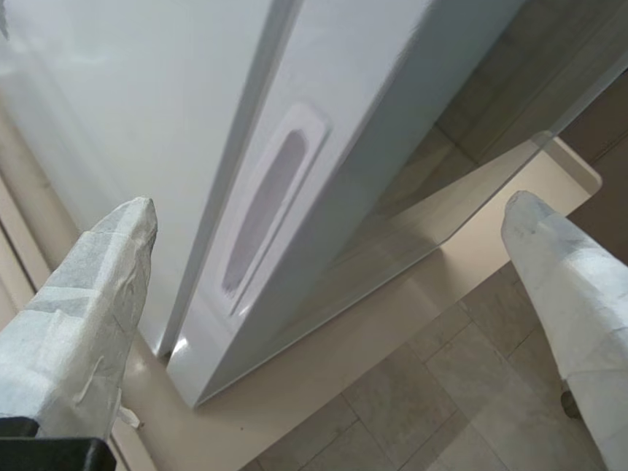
The range from the camera to point <349, 195> is 20.2cm.
Point <162, 127> lies at a distance from point <349, 195> of about 10.2cm.
Straight-line distance, point <117, 1> to point <481, 456>: 171.6cm.
Point <98, 163> is at a depth of 32.6cm.
The depth of point <481, 456> is 157.8cm.
When point <162, 127> and point <36, 154> are compared by distance to the camera, the closer is point <162, 127>.
